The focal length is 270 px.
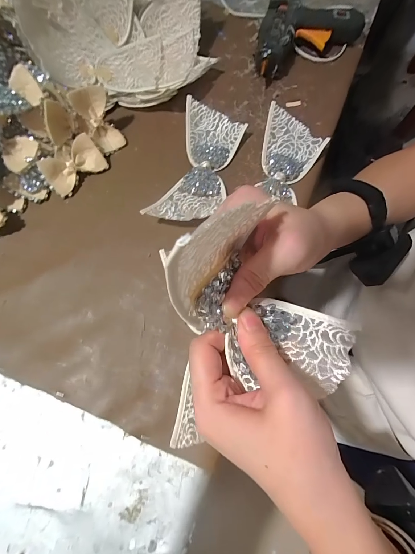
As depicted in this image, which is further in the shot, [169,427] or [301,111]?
[301,111]

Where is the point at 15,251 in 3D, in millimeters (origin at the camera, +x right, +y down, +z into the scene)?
(-254, -34, 358)

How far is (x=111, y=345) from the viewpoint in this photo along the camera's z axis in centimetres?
32.3

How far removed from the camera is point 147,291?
345mm

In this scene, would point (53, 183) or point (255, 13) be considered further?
point (255, 13)

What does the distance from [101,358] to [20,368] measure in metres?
0.093

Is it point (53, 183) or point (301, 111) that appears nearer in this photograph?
point (53, 183)

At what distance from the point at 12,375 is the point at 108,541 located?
0.654 ft

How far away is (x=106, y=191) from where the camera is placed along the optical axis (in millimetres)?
396

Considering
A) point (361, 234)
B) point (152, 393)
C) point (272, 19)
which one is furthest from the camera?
point (272, 19)

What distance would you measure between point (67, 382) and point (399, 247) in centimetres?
38.8

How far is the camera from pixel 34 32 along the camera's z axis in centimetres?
35.9

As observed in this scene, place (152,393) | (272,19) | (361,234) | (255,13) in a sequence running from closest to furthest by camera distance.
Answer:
1. (361,234)
2. (152,393)
3. (272,19)
4. (255,13)

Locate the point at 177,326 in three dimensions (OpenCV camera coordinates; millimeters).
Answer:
(-36, 60, 331)

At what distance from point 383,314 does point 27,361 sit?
0.407m

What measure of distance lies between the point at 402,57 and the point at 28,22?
171.9cm

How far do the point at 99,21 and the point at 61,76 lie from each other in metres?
0.111

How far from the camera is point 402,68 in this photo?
4.537 ft

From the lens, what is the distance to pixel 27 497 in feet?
0.920

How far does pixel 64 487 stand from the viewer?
28.3 cm

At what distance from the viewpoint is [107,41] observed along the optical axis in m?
0.422

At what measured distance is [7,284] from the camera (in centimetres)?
34.5

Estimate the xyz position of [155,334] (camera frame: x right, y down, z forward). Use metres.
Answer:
(-0.064, 0.070, 0.328)
